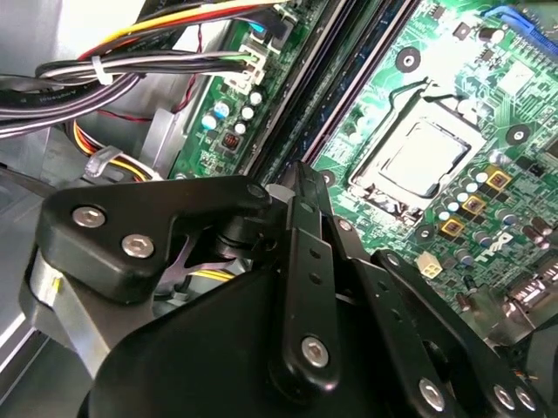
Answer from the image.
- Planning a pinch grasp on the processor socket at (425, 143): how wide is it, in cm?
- It measures about 6.6cm.
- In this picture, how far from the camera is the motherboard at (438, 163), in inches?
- Maybe 7.5in.
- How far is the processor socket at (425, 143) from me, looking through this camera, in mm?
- Around 184mm.
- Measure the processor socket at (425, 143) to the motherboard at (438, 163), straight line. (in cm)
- roughly 1.5cm
